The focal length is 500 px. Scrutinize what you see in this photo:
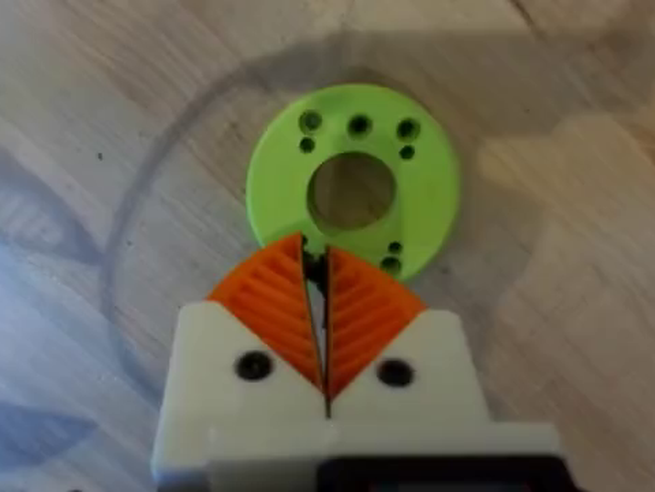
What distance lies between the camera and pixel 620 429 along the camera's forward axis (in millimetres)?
261

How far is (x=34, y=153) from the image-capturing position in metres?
0.22

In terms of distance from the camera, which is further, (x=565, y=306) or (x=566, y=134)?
(x=565, y=306)

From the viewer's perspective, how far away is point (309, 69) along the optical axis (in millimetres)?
209

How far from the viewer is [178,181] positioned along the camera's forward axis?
8.87 inches

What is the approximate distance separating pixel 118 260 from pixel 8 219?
0.05m

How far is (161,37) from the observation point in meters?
0.21

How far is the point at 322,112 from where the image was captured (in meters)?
0.20

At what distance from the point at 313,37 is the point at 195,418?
0.506 ft

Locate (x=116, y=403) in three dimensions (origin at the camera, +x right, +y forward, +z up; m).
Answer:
(-0.112, 0.264, -0.084)

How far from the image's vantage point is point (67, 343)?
25.3cm

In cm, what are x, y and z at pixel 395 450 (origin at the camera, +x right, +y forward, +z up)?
(1.4, 10.6, -4.3)

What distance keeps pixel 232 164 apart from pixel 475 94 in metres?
0.11

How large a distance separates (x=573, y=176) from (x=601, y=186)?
0.01m

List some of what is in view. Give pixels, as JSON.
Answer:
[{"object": "green ring", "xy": [351, 179]}]

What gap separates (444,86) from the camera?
0.21m

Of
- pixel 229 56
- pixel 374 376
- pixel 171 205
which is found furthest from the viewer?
pixel 171 205

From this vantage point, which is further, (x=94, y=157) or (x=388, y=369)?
(x=94, y=157)
